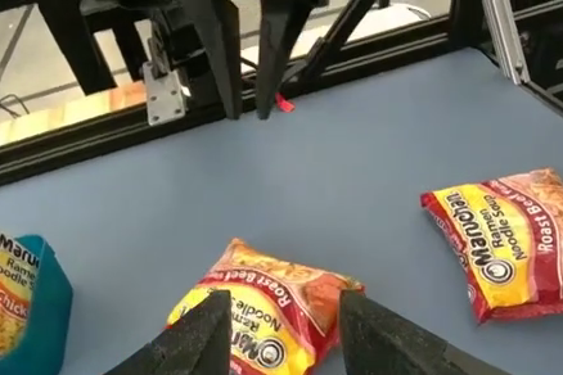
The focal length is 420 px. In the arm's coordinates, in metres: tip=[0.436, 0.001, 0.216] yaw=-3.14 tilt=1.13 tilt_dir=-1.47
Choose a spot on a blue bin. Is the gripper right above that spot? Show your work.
Blue bin: at (14, 373)
Where the gripper would land: below the image
Offset right in the image ≈ -0.231 m
Offset up in the image ≈ 0.083 m
Image right, in the arm's axes = (cos(yaw), sin(yaw)) = (cos(-3.14), sin(-3.14)) = (-1.000, -0.002)
Image up, in the arm's axes = (-sin(yaw), cos(yaw)) = (0.002, -1.000)
Move = offset right × image right + offset up × image up = -0.231 × (-1.000, -0.002) + 0.083 × (0.002, -1.000) = (0.231, -0.083) m
Target = tip + move = (0.436, 0.001) + (0.231, -0.083) = (0.667, -0.082) m
Distance to move = √(0.231² + (-0.083)²) = 0.245 m
Lined up (within 0.02 m)? 0.245 ≥ 0.02, so no
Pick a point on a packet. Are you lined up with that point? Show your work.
Packet: at (285, 293)
Where the gripper would land: below the image
Offset right in the image ≈ -0.017 m
Offset up in the image ≈ 0.122 m
Image right, in the arm's axes = (cos(yaw), sin(yaw)) = (cos(-3.14), sin(-3.14)) = (-1.000, -0.002)
Image up, in the arm's axes = (-sin(yaw), cos(yaw)) = (0.002, -1.000)
Move = offset right × image right + offset up × image up = -0.017 × (-1.000, -0.002) + 0.122 × (0.002, -1.000) = (0.017, -0.122) m
Target = tip + move = (0.436, 0.001) + (0.017, -0.122) = (0.453, -0.121) m
Distance to move = √(0.017² + (-0.122)²) = 0.123 m
Lined up (within 0.02 m)? 0.123 ≥ 0.02, so no
